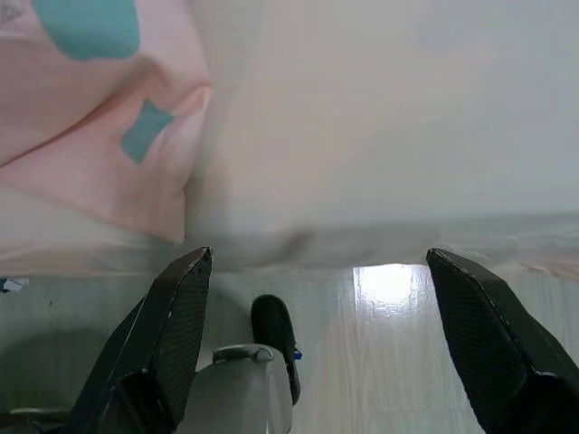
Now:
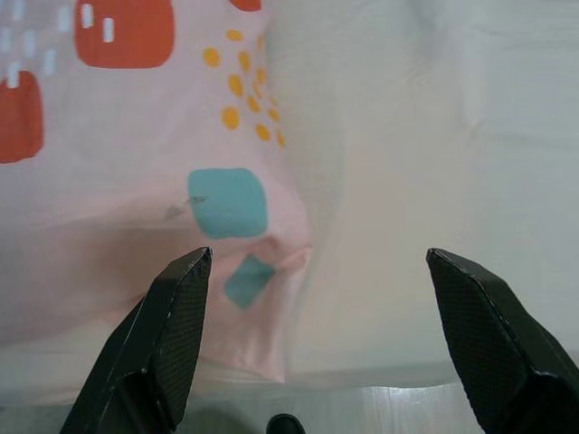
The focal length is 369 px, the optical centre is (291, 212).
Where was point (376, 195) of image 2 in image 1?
[326, 33]
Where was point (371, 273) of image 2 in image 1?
[310, 123]
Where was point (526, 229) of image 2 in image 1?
[503, 76]
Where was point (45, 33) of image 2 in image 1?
out of view
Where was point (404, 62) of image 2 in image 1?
out of view
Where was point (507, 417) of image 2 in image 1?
on the gripper
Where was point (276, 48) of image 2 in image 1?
out of view
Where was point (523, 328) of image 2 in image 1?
on the gripper
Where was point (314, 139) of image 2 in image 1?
out of view
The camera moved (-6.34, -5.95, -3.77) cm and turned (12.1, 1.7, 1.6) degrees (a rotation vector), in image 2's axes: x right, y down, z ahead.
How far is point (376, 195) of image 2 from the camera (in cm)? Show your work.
Same point in image 1: (326, 33)
Lens distortion: small
Without the rotation = (326, 33) rotated by (-12.1, -1.7, -1.6) degrees = (309, 121)
Shift in y = 121 - 195 = -74 px
Pixels from centre = 121 - 212 = -91 px
Depth = (focal length * move down - pixels from centre * move ahead) / shift = (369 * (-5.95) - (-91) * (-3.77)) / (-74) = (-2195.55 - 343.07) / (-74) = -2538.62 / (-74) = 34.3 cm
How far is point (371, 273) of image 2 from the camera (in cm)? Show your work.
Same point in image 1: (310, 123)
Lens distortion: small
Without the rotation = (310, 123) rotated by (-12.1, -1.7, -1.6) degrees = (297, 202)
Shift in x = 297 - 371 = -74 px
Pixels from centre = 297 - 291 = 6 px
Depth = (focal length * move right - pixels from centre * move ahead) / shift = (369 * (-6.34) - 6 * (-3.77)) / (-74) = (-2339.46 - (-22.62)) / (-74) = -2316.84 / (-74) = 31.3 cm
